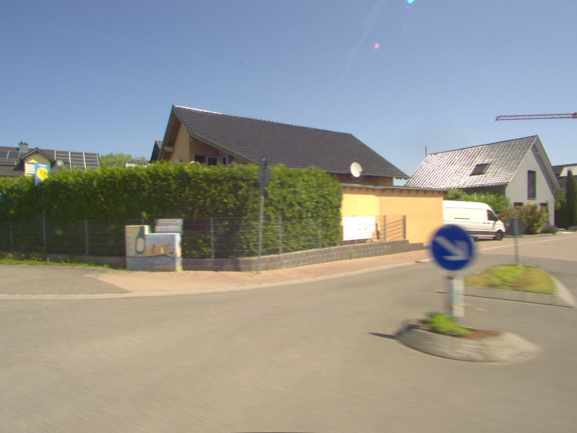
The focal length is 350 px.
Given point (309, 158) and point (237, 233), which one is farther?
point (309, 158)

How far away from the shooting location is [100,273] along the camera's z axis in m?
10.5

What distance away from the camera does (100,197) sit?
12.1m

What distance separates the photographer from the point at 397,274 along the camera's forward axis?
37.4 ft

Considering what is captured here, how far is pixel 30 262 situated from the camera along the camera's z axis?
12571 millimetres

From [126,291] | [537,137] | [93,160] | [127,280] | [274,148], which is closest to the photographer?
[126,291]

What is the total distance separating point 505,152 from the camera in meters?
35.1

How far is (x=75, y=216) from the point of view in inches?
498

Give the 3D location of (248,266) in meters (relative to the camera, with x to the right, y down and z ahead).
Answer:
(-1.25, 1.52, 11.02)

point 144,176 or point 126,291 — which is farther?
point 144,176

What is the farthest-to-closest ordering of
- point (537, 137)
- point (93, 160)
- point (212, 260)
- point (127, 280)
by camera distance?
point (93, 160)
point (537, 137)
point (212, 260)
point (127, 280)

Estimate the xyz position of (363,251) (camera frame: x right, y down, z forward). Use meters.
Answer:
(3.39, 1.53, 16.18)

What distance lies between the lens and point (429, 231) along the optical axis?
20184 millimetres

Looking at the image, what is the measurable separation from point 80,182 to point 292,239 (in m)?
7.80

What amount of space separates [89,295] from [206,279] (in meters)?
3.00

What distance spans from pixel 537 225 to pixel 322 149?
60.0 ft

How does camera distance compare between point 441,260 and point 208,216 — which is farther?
point 208,216

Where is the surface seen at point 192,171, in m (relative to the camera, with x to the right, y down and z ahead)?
(-3.08, -1.38, 11.22)

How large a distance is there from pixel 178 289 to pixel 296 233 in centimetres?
543

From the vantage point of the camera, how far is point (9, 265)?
1248 cm

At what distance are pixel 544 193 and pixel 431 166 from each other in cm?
1076

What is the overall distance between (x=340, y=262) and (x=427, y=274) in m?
4.02

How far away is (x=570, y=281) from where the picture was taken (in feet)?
33.5
